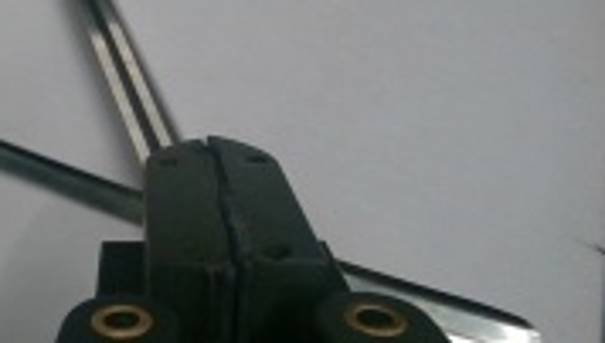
Order the spot at pixel 514,337 and the spot at pixel 416,42 by distance to the camera: which is closest? Answer in a sentence. Answer: The closer one is the spot at pixel 514,337.
Estimate how far from the lens the spot at pixel 334,246 is. Give it in m. Tell me briefly. Answer: About 0.156 metres from the camera.
What is the distance between the camera and the spot at pixel 304,144? Give it in m. Answer in a sentence. Answer: Its depth is about 0.167 metres.
Tell me the distance between the camera and the spot at pixel 542,276. Give it in m. Tell me briefly. Answer: Somewhere near 0.170 metres.
Which of these is closer to the viewer: the spot at pixel 436,246 or the spot at pixel 52,185? Tell me briefly. Answer: The spot at pixel 52,185, it seems.
Calculate the distance from the spot at pixel 304,144 to the spot at pixel 334,246. Give it in m. Tell me briefly. Answer: approx 0.025 metres
Please determine how far apart the spot at pixel 542,276 and the spot at pixel 52,185 are. Give it in m. Answer in a sentence. Answer: I'd say 0.104 metres.
distance the spot at pixel 514,337 and the spot at pixel 416,42
Give it in m. Tell me briefly. Answer: Around 0.076 metres, point to point.
